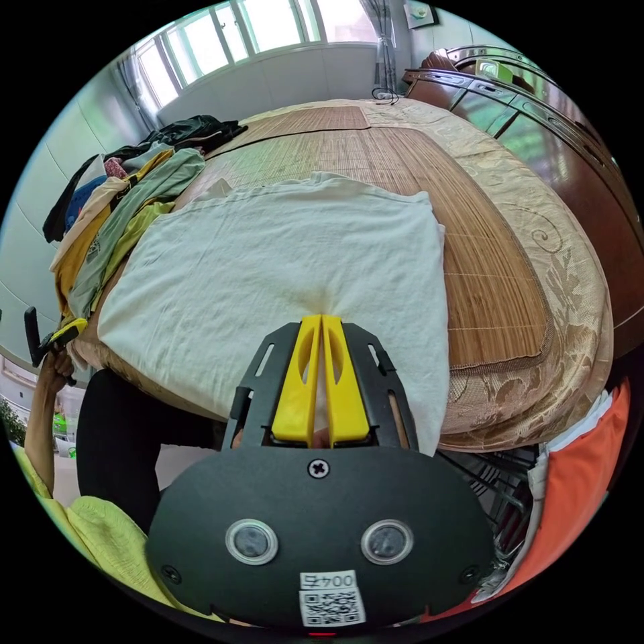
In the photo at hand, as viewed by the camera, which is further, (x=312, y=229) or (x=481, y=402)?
(x=312, y=229)

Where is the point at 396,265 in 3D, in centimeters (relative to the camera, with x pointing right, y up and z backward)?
(7.5, 6.0, -17.2)

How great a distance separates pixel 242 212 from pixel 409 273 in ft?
0.89

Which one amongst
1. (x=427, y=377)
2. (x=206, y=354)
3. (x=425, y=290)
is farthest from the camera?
(x=206, y=354)

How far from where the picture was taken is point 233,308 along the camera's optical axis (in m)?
0.20

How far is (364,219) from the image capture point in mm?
211

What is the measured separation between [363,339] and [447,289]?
14.3 cm

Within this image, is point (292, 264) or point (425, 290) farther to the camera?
point (292, 264)

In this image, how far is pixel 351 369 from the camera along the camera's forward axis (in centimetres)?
8.3

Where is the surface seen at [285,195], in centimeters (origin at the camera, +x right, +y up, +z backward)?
(-5.5, 20.6, -25.3)

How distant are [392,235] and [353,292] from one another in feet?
0.29

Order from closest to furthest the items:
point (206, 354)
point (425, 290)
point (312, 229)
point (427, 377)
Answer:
point (427, 377) → point (425, 290) → point (206, 354) → point (312, 229)

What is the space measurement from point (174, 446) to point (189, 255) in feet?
1.99

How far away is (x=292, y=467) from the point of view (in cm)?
4.5

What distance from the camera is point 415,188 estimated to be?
0.799 ft

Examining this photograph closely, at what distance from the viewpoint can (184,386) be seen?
174 millimetres

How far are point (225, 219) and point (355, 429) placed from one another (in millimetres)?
346

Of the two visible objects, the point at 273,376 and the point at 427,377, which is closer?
the point at 273,376

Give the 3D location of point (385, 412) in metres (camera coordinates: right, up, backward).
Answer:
(0.025, -0.033, -0.065)

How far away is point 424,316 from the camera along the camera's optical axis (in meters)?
0.14

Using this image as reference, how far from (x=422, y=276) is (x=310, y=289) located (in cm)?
10.9

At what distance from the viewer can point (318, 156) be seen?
0.33 meters

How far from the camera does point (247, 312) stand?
19.0cm
